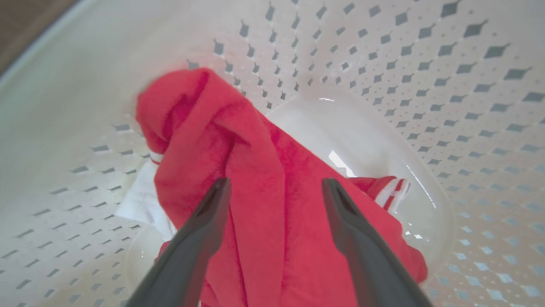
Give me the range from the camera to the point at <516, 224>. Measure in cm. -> The point at <516, 224> sits about 11.3 cm away.
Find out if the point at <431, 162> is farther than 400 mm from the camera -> No.
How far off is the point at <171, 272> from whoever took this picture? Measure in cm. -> Estimated at 6.2 cm.
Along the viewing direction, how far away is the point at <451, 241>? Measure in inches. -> 6.0 in or so.
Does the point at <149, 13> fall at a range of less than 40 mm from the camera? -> No.
